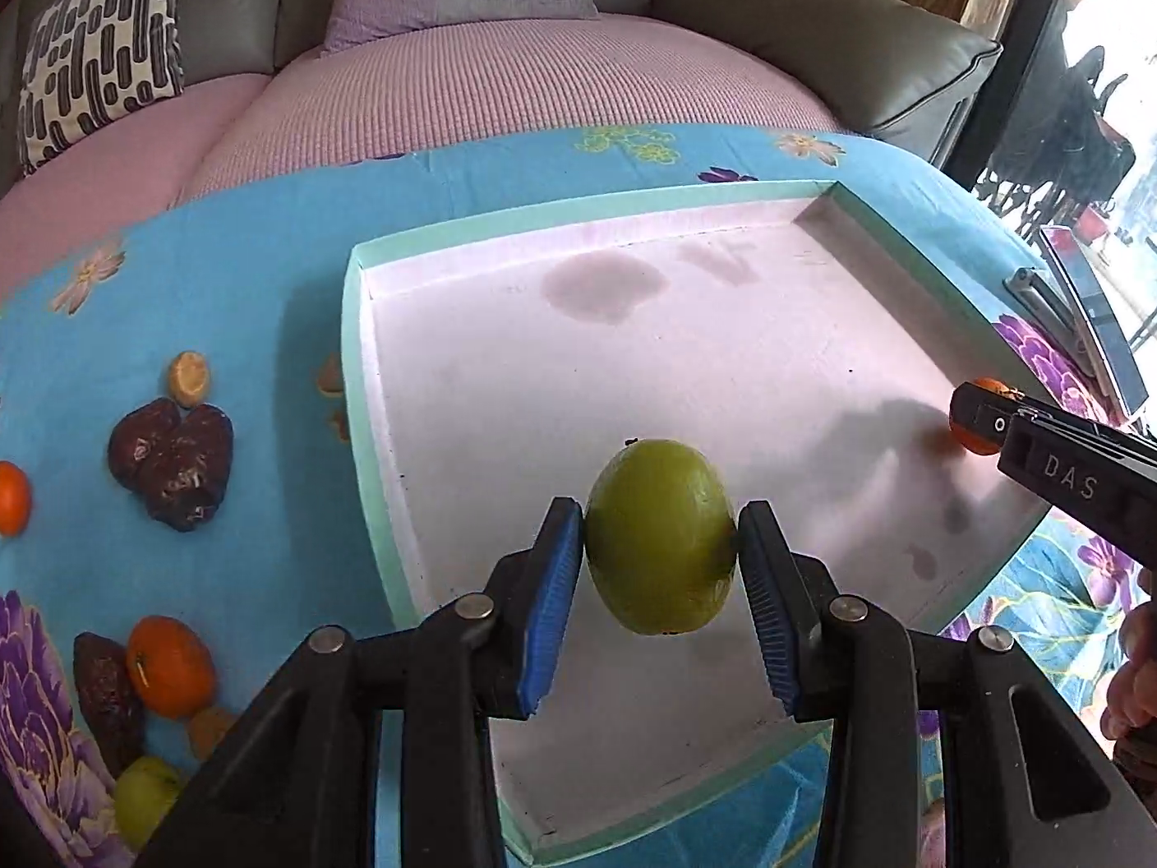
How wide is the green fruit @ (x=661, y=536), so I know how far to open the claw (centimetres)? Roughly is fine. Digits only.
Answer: 3
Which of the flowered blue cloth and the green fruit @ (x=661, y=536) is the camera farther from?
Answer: flowered blue cloth
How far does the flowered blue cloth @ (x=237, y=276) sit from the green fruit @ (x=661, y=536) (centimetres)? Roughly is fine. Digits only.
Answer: 27
